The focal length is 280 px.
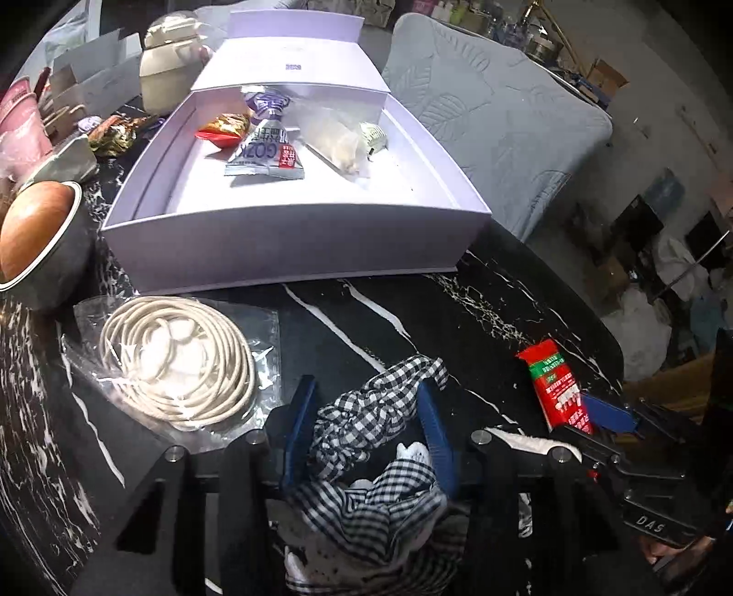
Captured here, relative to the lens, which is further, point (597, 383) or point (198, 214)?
point (597, 383)

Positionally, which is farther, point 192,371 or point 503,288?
point 503,288

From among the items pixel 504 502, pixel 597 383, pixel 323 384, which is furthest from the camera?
pixel 597 383

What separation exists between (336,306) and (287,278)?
0.109ft

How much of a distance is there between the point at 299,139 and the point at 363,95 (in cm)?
9.1

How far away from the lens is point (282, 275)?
15.7cm

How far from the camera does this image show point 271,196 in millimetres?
195

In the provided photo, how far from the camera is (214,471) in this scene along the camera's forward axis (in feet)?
0.203

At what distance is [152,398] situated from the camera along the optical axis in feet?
0.291

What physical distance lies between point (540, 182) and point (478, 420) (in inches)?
17.39

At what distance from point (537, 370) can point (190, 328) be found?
198 millimetres

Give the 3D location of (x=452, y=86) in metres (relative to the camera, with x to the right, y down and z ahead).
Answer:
(0.158, -0.406, 0.374)

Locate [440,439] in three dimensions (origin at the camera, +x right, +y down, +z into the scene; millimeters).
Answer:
(24, 41, 80)

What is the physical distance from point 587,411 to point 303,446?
0.197 m

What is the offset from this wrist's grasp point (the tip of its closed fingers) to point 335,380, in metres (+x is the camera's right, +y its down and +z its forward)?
(-0.015, 0.001, 0.011)

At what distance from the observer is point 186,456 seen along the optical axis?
0.205ft

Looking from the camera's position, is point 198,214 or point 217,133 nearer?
point 198,214

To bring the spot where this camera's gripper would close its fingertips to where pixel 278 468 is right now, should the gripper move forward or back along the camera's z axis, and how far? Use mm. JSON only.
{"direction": "back", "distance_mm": 66}

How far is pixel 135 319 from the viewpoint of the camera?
0.102 m

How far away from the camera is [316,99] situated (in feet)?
0.789

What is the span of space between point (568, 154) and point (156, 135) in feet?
1.820

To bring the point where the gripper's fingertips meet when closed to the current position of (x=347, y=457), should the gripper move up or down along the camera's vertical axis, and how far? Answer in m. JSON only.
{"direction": "down", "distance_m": 0.024}

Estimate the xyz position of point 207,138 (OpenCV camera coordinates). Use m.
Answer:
(-0.141, -0.153, 0.188)

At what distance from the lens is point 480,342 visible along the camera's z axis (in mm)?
176

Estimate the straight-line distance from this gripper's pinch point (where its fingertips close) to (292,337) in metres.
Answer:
0.047

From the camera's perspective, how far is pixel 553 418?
0.139 meters

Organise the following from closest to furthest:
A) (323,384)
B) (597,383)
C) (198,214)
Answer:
1. (198,214)
2. (323,384)
3. (597,383)
